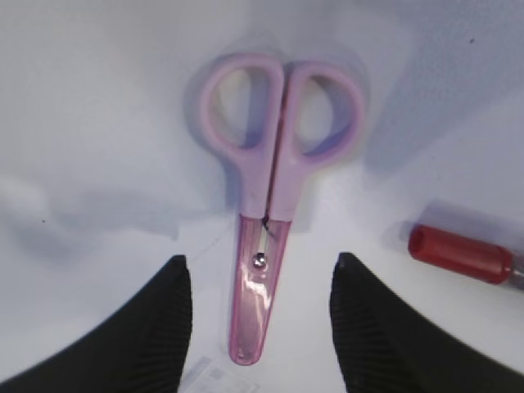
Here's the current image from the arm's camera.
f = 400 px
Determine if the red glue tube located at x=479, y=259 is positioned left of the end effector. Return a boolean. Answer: false
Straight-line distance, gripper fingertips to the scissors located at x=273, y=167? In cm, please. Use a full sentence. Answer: Right now, the scissors located at x=273, y=167 is 3.3 cm from the gripper tips.
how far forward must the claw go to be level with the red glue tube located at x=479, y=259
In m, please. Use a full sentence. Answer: The forward offset of the red glue tube located at x=479, y=259 from the gripper's fingertips along the gripper's pointing direction is 0.016 m.
